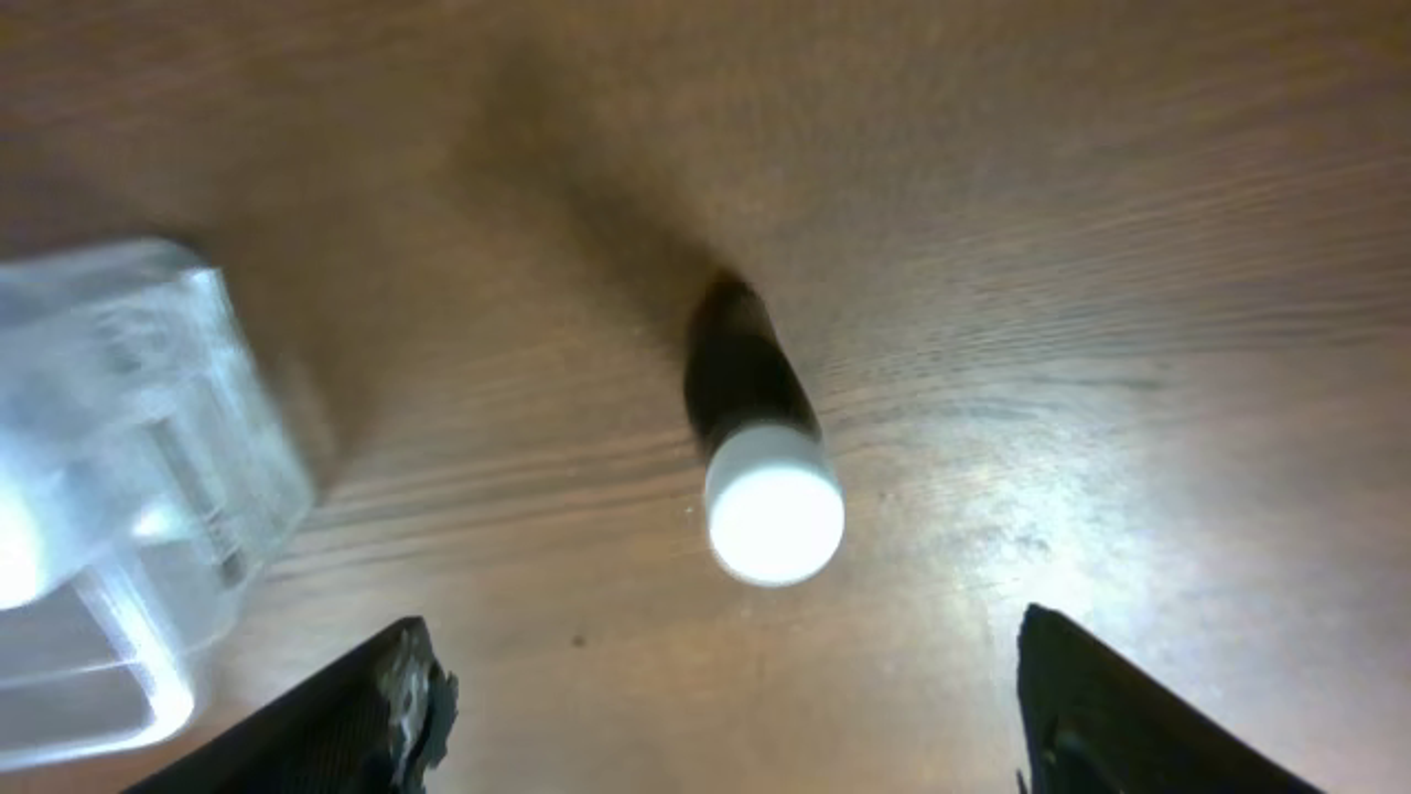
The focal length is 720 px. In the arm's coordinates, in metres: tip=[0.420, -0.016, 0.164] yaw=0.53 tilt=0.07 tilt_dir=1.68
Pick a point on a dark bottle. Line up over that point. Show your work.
Dark bottle: at (772, 484)
Going straight down, the gripper lands at: (687, 322)
Error right in the image ~ 0.016 m
Error up in the image ~ -0.004 m
Image right, in the arm's axes = (cos(yaw), sin(yaw)) = (cos(0.53), sin(0.53)) = (0.863, 0.506)
Image up, in the arm's axes = (-sin(yaw), cos(yaw)) = (-0.506, 0.863)
Move = error right * image right + error up * image up = 0.016 * (0.863, 0.506) + (-0.004) * (-0.506, 0.863) = (0.016, 0.005) m
Goal = tip + move = (0.420, -0.016) + (0.016, 0.005) = (0.436, -0.011) m
Length of the move = sqrt(0.016**2 + 0.005**2) = 0.017 m
Lined up before the move (within 0.02 m)? 0.017 < 0.02, so yes
